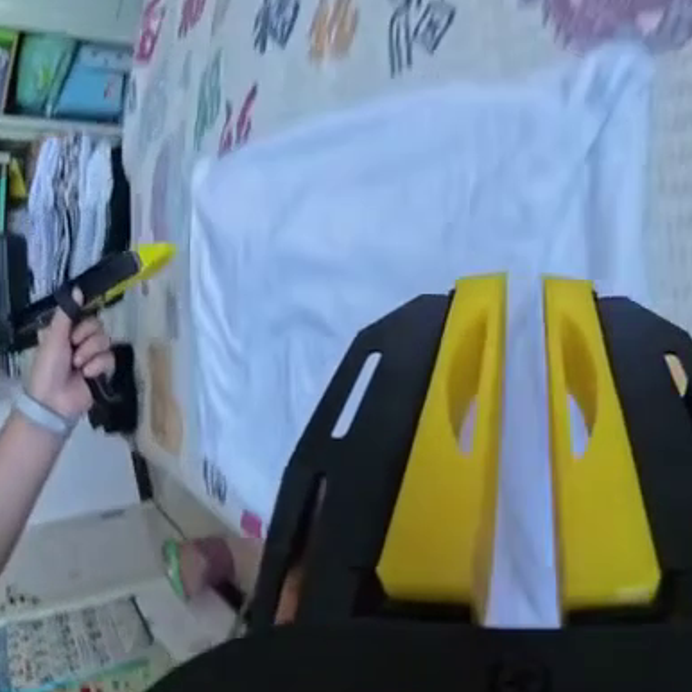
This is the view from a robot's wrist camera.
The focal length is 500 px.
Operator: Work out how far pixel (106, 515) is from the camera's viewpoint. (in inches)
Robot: about 106.4 inches
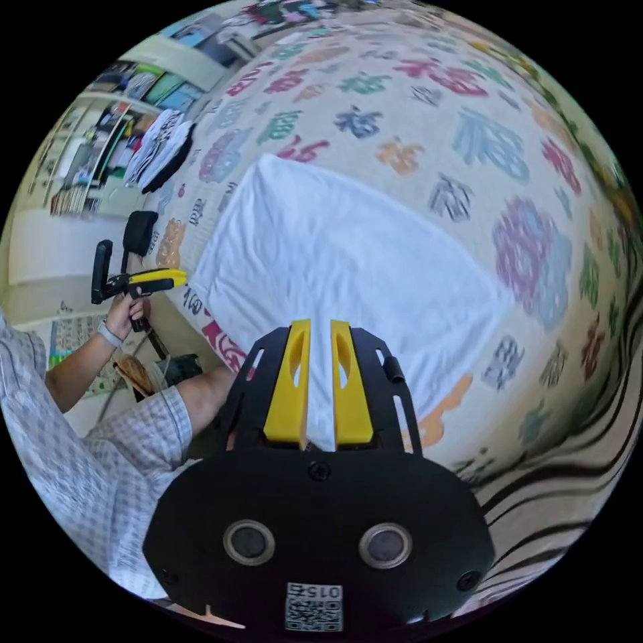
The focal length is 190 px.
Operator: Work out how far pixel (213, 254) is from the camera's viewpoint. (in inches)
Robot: about 12.6 inches
